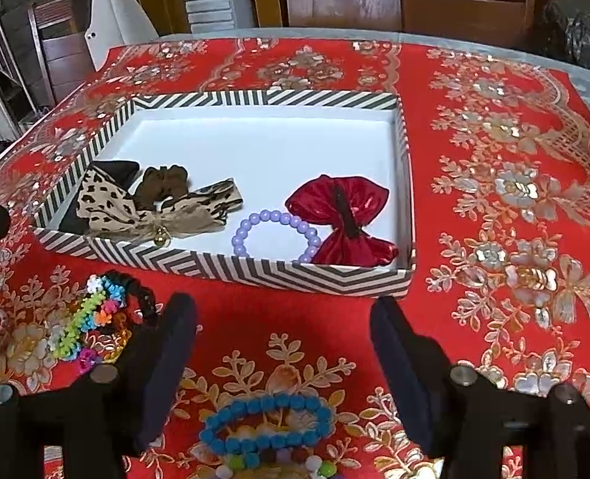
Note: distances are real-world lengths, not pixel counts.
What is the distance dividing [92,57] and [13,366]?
41.80 inches

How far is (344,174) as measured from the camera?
33.9cm

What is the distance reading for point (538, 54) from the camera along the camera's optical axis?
0.670 metres

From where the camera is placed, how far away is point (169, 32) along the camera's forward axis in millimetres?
1144

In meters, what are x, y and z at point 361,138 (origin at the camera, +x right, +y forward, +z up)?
(0.070, 0.371, 0.103)

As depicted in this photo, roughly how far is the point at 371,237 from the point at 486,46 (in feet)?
1.692

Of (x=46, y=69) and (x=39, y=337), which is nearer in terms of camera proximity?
(x=39, y=337)

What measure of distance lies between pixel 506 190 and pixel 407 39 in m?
0.393

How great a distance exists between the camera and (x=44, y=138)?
1.524 feet

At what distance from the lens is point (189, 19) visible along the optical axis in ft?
3.711

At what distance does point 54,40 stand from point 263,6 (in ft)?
2.392

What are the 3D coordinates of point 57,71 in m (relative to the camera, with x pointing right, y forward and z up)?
(-0.821, 0.991, 0.563)

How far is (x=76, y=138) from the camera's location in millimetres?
447

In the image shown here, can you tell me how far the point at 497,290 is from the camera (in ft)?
0.808

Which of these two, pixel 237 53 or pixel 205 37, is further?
pixel 205 37

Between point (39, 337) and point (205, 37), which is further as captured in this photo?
point (205, 37)

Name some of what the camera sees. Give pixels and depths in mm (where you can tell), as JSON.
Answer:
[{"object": "leopard bow", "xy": [151, 217], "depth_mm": 295}, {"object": "blue bead bracelet", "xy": [268, 422]}]

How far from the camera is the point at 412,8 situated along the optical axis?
0.784 meters
